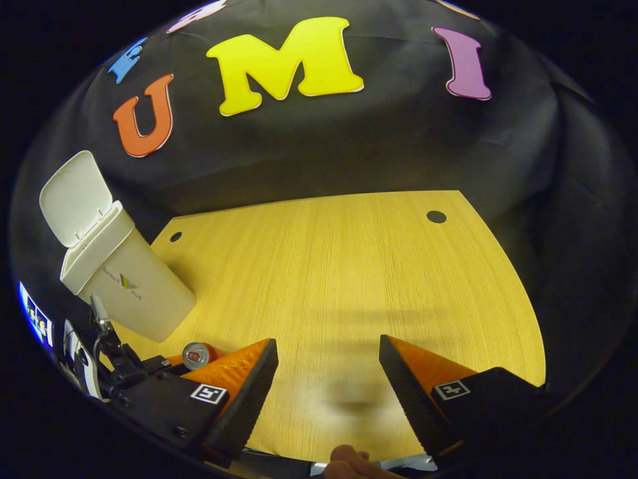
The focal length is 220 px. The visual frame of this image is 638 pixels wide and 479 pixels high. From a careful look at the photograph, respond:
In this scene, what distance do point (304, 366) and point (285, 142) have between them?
20.68 inches

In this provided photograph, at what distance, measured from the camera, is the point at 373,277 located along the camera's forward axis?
369 millimetres

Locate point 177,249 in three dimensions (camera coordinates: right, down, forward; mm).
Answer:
(-427, 32, 543)

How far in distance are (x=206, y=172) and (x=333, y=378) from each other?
0.63 m

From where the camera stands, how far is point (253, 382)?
8.5 cm

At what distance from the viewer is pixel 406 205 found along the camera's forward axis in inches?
20.30

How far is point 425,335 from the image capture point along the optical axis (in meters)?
0.27

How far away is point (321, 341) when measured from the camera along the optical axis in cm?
29.3

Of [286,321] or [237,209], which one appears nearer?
[286,321]

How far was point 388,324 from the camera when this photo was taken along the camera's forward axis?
0.965ft

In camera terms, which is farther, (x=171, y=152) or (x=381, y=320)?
(x=171, y=152)

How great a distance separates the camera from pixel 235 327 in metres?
0.33

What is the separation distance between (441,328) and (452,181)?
0.48 metres

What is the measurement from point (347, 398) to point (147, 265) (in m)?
0.39

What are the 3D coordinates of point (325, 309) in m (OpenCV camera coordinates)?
(0.011, 0.131, 0.337)

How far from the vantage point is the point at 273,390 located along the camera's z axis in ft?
0.78

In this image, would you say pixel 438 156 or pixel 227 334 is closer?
pixel 227 334
